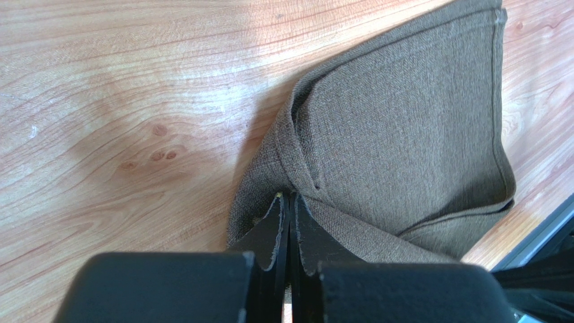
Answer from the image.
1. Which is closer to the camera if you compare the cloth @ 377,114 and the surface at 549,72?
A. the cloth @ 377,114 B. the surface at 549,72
A.
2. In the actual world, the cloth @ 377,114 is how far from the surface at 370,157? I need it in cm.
2.7 centimeters
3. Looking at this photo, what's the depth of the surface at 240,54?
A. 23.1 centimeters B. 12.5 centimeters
B.
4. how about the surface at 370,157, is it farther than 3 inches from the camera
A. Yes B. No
A.
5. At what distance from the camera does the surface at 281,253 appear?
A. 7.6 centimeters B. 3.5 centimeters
A.
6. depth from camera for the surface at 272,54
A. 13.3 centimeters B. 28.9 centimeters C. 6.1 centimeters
A.
